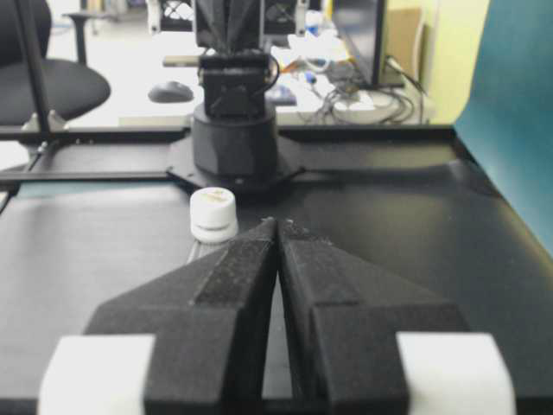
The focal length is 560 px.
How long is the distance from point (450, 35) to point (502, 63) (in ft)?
4.777

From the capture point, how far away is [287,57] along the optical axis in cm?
137.3

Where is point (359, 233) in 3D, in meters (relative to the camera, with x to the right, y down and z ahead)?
(0.105, 0.022, 0.683)

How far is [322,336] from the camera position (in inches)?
3.26

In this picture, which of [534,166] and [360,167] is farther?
[360,167]

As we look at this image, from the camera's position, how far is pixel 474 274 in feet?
2.020

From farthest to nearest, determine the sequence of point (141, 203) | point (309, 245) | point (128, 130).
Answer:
point (128, 130)
point (141, 203)
point (309, 245)

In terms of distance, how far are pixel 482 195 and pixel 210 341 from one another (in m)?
0.745

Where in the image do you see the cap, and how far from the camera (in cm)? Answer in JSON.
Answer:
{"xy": [213, 210], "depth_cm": 37.8}

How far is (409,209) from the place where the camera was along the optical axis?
0.730 meters

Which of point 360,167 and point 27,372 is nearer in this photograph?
point 27,372

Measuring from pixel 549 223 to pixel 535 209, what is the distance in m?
0.036

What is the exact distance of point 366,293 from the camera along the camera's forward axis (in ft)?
0.308

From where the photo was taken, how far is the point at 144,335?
0.261ft

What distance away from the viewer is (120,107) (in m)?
1.085

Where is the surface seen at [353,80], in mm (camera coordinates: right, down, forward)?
(174, -290, 1210)

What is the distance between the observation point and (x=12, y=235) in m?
0.686

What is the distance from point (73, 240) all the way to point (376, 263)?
0.361m
